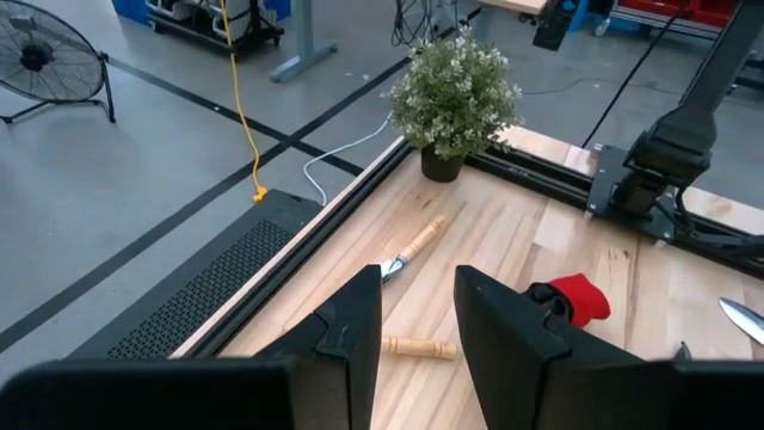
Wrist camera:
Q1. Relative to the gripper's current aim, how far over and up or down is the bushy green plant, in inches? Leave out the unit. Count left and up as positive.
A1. [-3.0, 1.3]

